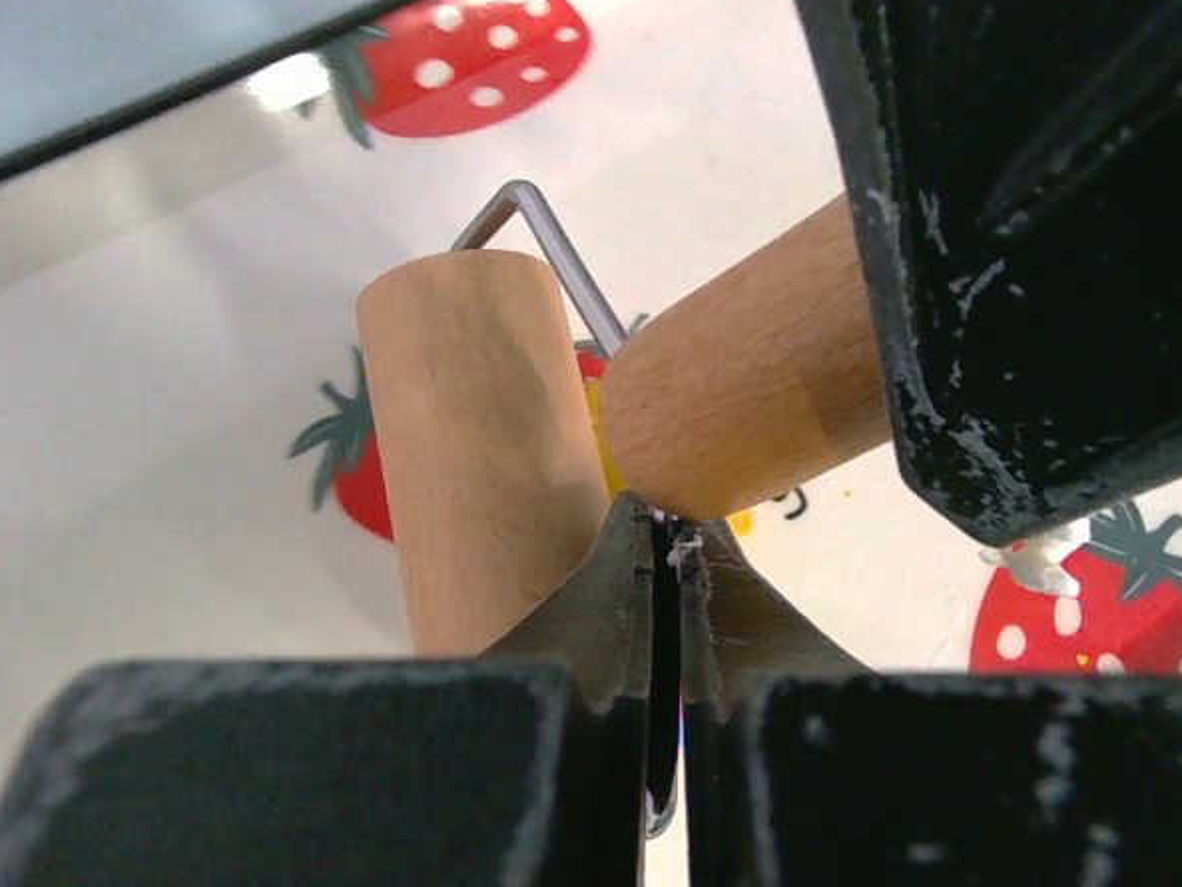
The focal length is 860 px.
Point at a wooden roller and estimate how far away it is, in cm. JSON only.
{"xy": [744, 383], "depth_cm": 10.2}
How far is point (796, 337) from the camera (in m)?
0.098
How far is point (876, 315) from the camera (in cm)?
7.1
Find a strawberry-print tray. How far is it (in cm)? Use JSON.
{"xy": [110, 457], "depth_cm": 19.7}
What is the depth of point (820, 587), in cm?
20.7
